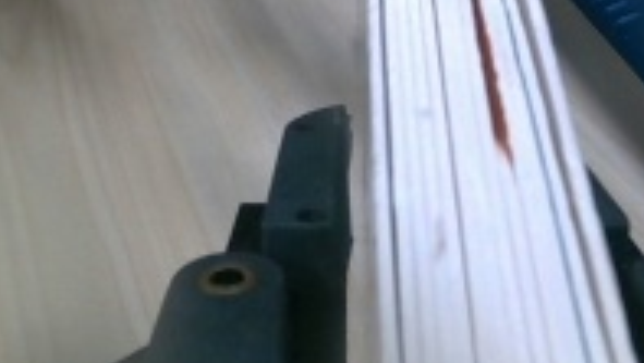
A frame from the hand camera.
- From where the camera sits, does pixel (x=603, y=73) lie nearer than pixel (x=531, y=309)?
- nope
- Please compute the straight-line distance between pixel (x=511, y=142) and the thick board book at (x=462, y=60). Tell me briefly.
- Straight line: 1.2cm.
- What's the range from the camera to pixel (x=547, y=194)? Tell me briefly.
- About 7.0cm from the camera.
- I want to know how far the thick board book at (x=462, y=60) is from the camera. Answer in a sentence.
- I'd say 7.8cm.
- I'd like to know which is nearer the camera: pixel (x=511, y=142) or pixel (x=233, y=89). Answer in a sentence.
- I'd say pixel (x=511, y=142).
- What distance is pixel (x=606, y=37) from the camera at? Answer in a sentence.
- It's about 23.8cm away.
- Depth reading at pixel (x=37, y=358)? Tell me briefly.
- Maybe 18.4cm.
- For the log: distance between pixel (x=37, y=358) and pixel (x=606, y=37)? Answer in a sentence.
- I get 20.1cm.
